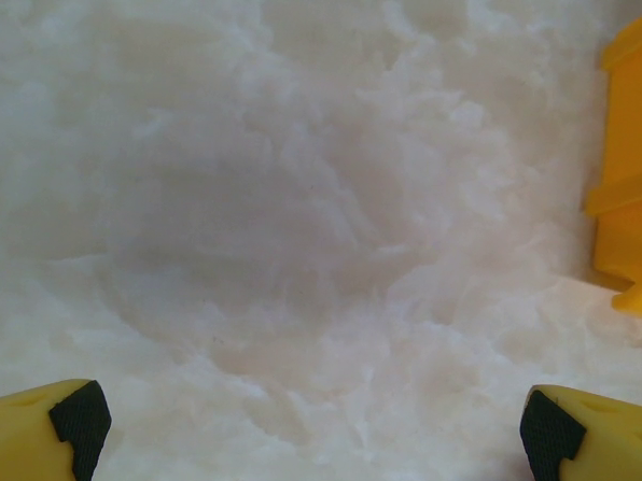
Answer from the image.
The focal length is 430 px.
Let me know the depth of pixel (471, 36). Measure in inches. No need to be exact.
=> 9 in
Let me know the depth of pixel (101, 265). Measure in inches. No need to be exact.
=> 6 in
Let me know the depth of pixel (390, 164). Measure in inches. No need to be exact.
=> 8 in
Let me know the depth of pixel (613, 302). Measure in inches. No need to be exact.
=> 7 in
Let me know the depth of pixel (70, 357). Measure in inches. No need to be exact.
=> 6 in
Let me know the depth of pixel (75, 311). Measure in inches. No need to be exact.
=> 6 in
